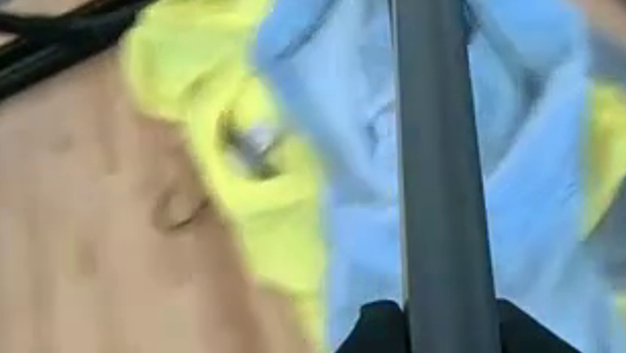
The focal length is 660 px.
Distance of the surface at column 15, row 29 from the lens, in inches?
Answer:
29.1in, roughly.
The surface at column 449, row 217 is how far from the camera, in inches?
Answer:
Its depth is about 3.6in.
What's the distance to the surface at column 96, row 347 from the camera position, in inches?
Answer:
Estimated at 22.0in.
